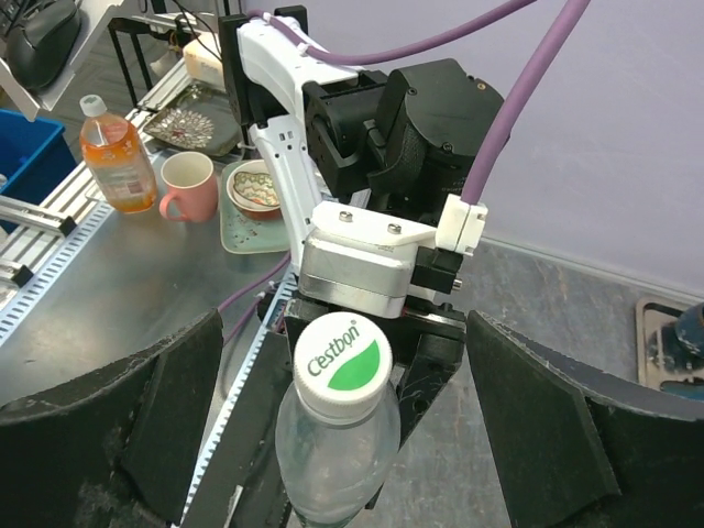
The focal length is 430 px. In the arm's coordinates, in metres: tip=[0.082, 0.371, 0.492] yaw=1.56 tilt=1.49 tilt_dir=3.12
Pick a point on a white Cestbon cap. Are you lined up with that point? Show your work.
White Cestbon cap: pixel (343, 360)
Going straight down, the gripper lands at: (344, 324)
Error right in the image ≈ 0.000 m
Error up in the image ≈ -0.016 m
Image right, in the arm's axes = (cos(yaw), sin(yaw)) = (cos(1.56), sin(1.56)) = (0.011, 1.000)
Image up, in the arm's axes = (-sin(yaw), cos(yaw)) = (-1.000, 0.011)
Move = error right · image right + error up · image up = 0.000 · (0.011, 1.000) + (-0.016) · (-1.000, 0.011) = (0.016, 0.000) m
Goal = tip + move = (0.082, 0.371) + (0.016, 0.000) = (0.098, 0.371) m
Distance to move = √(0.016² + 0.000²) = 0.016 m
Lined up (within 0.02 m)? 0.016 < 0.02, so yes
